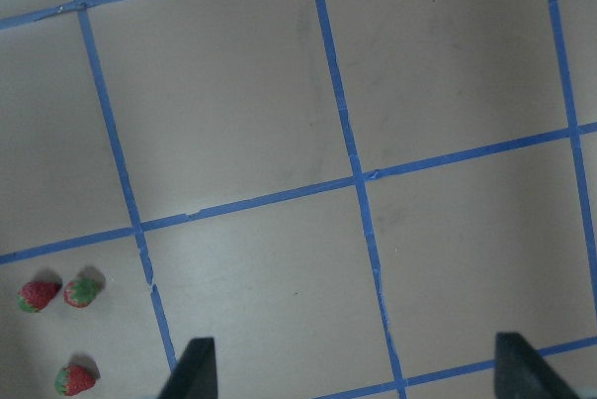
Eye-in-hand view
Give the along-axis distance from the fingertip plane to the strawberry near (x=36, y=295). 303 millimetres from the fingertips.
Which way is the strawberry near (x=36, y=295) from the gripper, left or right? From what I can see, left.
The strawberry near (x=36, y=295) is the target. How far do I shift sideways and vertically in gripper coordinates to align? It's 308 millimetres to the left and 94 millimetres down.
